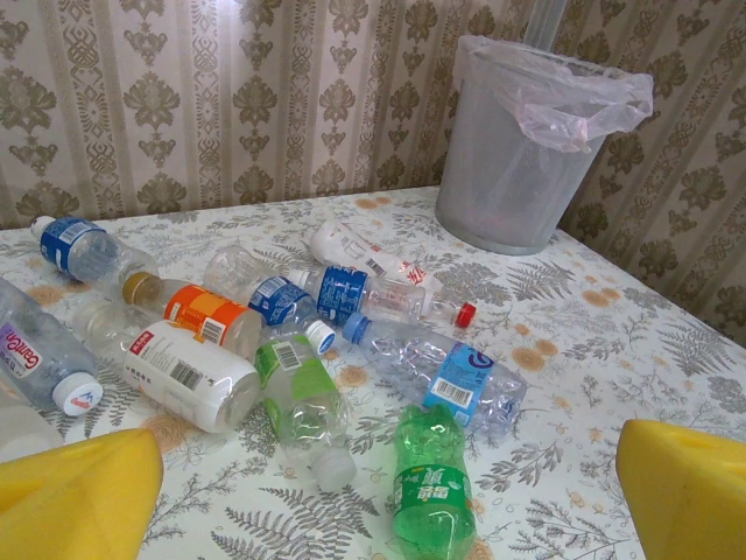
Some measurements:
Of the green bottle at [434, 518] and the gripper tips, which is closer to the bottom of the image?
the green bottle at [434, 518]
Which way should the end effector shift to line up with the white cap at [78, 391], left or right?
left
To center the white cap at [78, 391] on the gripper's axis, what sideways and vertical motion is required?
left: 24.6 cm / down: 16.9 cm
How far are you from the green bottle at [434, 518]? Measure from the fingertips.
26.2 cm
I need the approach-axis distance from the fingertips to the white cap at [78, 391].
22.0 cm
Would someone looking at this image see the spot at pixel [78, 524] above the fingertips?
no
